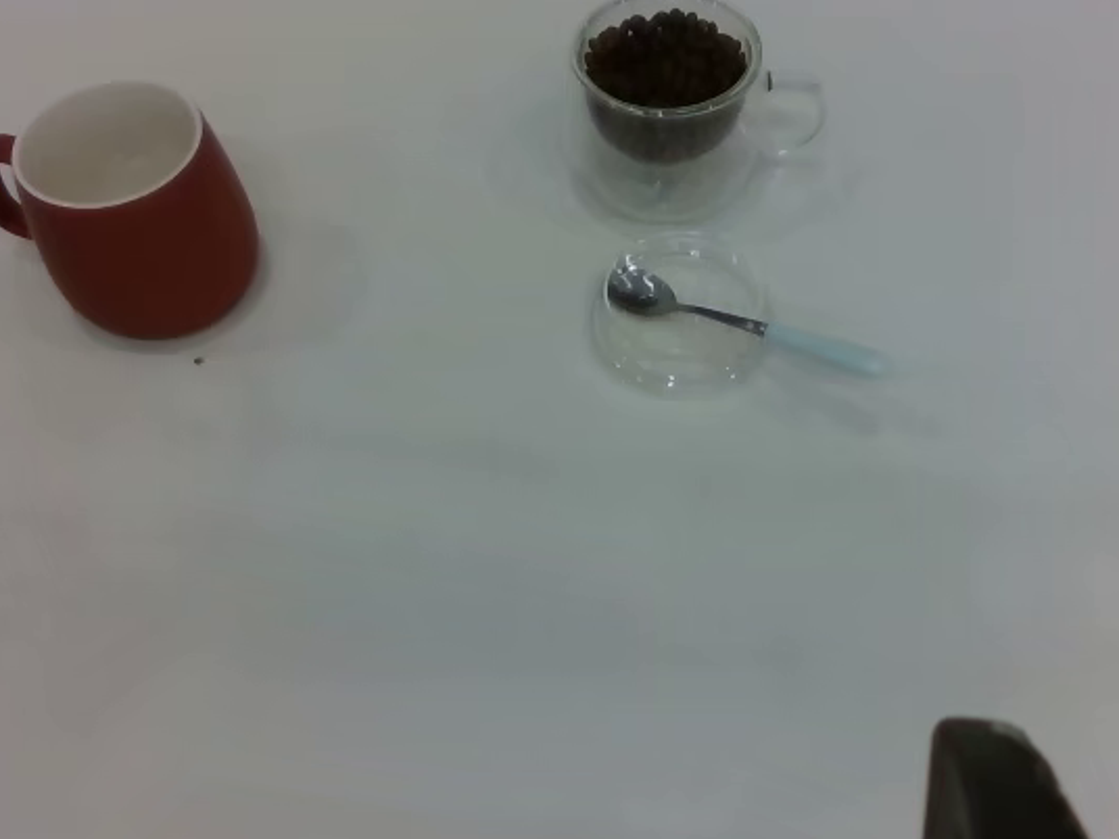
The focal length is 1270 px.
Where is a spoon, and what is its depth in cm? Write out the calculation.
Pixel: (637, 293)
Edges: (608, 276), (871, 377)
Size in pixels = sqrt((871 - 608)^2 + (377 - 276)^2) = 282 px
Physical size: about 13.2 cm
Depth = focal length * physical size / size in pixels = 1270 * 13.2 / 282 = 59.4 cm
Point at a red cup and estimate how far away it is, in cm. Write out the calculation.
Pixel: (136, 211)
Edges: (44, 259), (230, 163)
Size in pixels = sqrt((230 - 44)^2 + (259 - 163)^2) = 209 px
Physical size: about 8.8 cm
Depth = focal length * physical size / size in pixels = 1270 * 8.8 / 209 = 53.5 cm
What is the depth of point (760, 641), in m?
0.505
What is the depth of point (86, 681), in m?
0.499
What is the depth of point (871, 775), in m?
0.475
